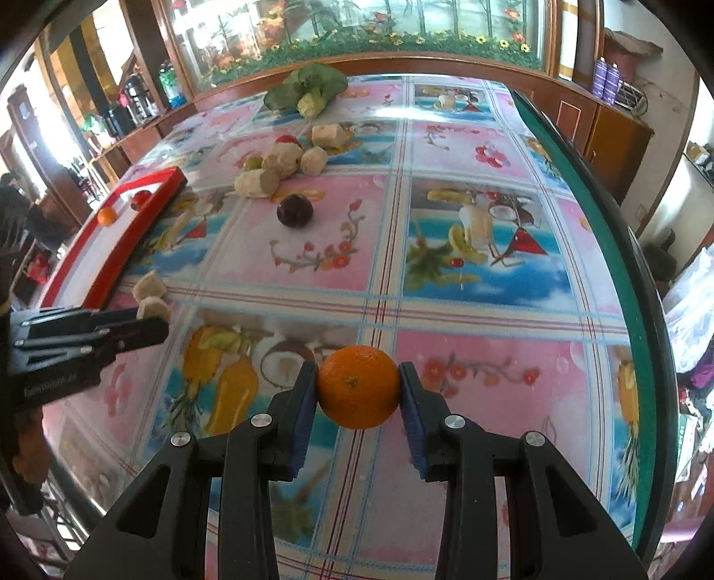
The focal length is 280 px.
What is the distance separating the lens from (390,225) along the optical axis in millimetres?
196

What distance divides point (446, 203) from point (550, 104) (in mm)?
1263

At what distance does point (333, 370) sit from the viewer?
107 mm

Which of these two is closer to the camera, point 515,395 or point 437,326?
point 515,395

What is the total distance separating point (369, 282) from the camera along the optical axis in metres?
0.172

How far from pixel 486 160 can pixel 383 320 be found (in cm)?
21.0

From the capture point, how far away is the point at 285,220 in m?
0.199

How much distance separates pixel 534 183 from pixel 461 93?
25.8 centimetres

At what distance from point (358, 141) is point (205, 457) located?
0.316 metres

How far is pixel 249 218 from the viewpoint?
8.85 inches

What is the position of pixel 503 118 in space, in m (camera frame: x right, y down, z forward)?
(0.221, -0.266, 0.300)

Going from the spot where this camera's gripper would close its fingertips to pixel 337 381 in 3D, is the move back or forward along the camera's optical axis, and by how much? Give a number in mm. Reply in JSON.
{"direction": "back", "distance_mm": 25}

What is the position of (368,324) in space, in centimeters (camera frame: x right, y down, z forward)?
(0.8, 1.5, 15.6)

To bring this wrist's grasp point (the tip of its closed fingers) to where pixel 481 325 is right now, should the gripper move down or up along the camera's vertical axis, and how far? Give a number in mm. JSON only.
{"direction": "up", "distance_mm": 20}

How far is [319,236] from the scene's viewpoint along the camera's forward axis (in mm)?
200

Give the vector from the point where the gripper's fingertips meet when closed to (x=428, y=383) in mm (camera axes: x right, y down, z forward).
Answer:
(37, 8, 4)

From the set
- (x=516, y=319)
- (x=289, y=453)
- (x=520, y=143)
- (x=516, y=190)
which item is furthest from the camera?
(x=520, y=143)

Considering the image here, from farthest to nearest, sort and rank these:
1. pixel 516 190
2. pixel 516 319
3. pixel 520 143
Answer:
1. pixel 520 143
2. pixel 516 190
3. pixel 516 319

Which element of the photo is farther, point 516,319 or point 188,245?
point 188,245

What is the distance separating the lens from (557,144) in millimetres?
254

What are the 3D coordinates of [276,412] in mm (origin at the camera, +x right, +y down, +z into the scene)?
(-26, 39, 84)

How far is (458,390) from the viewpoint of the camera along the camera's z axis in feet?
0.422

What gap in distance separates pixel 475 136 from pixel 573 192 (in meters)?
0.135

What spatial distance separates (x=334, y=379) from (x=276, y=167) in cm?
21.1

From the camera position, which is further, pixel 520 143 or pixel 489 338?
pixel 520 143

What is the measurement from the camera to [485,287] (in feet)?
0.519

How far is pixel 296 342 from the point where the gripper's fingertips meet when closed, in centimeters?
4.5
